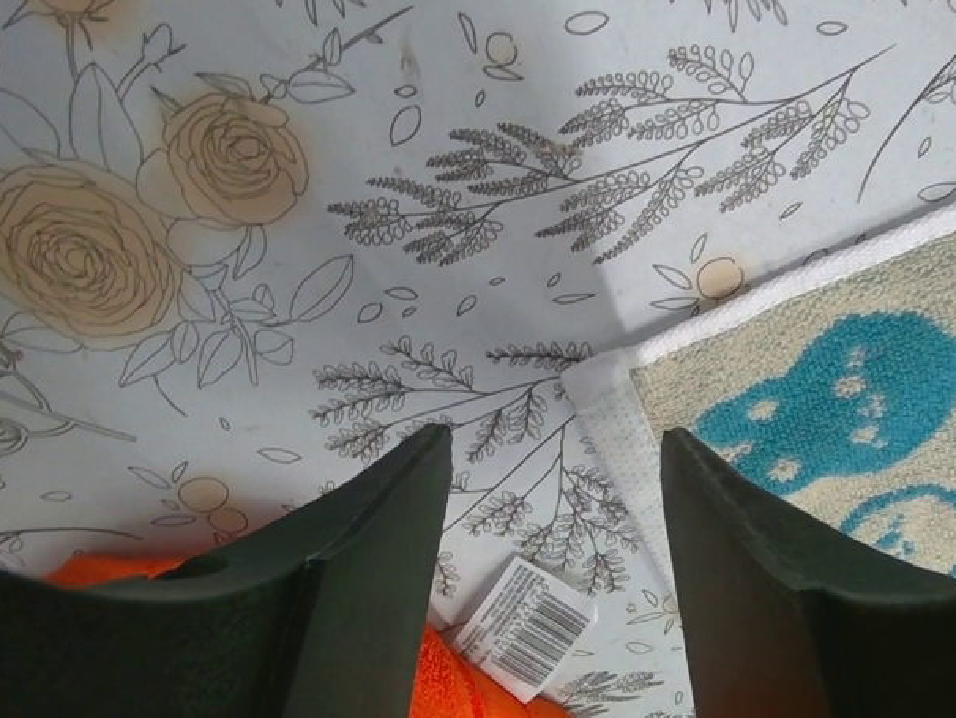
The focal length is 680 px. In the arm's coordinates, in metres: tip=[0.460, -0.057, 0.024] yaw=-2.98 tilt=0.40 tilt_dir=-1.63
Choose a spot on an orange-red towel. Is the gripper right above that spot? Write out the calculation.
Orange-red towel: pixel (439, 687)
Going straight down, the gripper lands at: (548, 391)
Error right in the image: about -0.032 m
Error up in the image: about -0.087 m
Image right, in the arm's axes = (cos(yaw), sin(yaw)) = (cos(-2.98), sin(-2.98)) = (-0.987, -0.161)
Image up, in the arm's axes = (-sin(yaw), cos(yaw)) = (0.161, -0.987)
Move = error right * image right + error up * image up = -0.032 * (-0.987, -0.161) + (-0.087) * (0.161, -0.987) = (0.018, 0.091) m
Target = tip + move = (0.460, -0.057) + (0.018, 0.091) = (0.478, 0.034) m
Distance to move = sqrt(0.018^2 + 0.091^2) = 0.093 m
Lined up (within 0.02 m)? 0.093 >= 0.02, so no
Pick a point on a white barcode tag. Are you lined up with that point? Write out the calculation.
White barcode tag: pixel (532, 619)
Going straight down, the gripper lands at: (548, 391)
Error right in the image: about -0.005 m
Error up in the image: about -0.073 m
Image right, in the arm's axes = (cos(yaw), sin(yaw)) = (cos(-2.98), sin(-2.98)) = (-0.987, -0.161)
Image up, in the arm's axes = (-sin(yaw), cos(yaw)) = (0.161, -0.987)
Move = error right * image right + error up * image up = -0.005 * (-0.987, -0.161) + (-0.073) * (0.161, -0.987) = (-0.007, 0.073) m
Target = tip + move = (0.460, -0.057) + (-0.007, 0.073) = (0.453, 0.016) m
Distance to move = sqrt((-0.007)^2 + 0.073^2) = 0.073 m
Lined up (within 0.02 m)? 0.073 >= 0.02, so no
